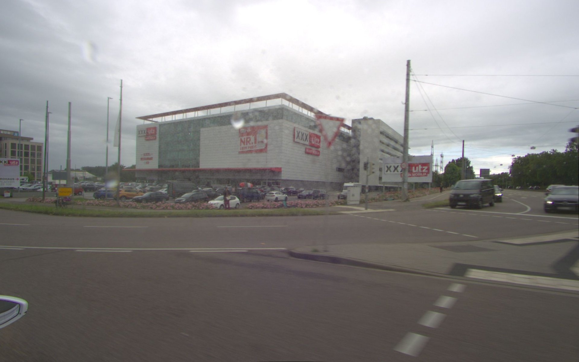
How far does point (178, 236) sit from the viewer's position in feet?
31.5

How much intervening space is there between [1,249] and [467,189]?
915 inches

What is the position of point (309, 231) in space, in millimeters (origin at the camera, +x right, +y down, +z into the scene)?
(716, 1590, 10920)

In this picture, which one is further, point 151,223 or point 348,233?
point 151,223

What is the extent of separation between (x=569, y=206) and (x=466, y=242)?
1158cm

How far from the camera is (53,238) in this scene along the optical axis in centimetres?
944

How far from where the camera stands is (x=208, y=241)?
28.5 ft

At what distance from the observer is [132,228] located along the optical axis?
1185 centimetres

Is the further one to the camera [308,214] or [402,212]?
[402,212]

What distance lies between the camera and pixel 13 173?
4537 centimetres

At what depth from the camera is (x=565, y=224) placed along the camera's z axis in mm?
12009

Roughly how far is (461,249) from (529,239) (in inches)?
123

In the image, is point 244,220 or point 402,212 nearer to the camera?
point 244,220

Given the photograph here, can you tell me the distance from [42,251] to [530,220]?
1827 centimetres

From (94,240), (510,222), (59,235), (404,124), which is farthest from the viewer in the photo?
(404,124)

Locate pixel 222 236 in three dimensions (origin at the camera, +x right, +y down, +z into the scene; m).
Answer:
(-2.26, 1.59, 9.90)

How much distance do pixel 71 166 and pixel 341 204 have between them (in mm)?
26958

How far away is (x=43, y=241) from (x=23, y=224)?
625 centimetres

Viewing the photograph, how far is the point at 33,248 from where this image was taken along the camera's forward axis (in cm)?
782

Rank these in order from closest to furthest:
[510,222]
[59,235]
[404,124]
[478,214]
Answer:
[59,235]
[510,222]
[478,214]
[404,124]

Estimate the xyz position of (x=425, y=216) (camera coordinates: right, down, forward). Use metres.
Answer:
(7.38, 1.56, 16.05)

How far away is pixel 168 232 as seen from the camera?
10800mm

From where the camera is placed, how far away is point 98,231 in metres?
11.0
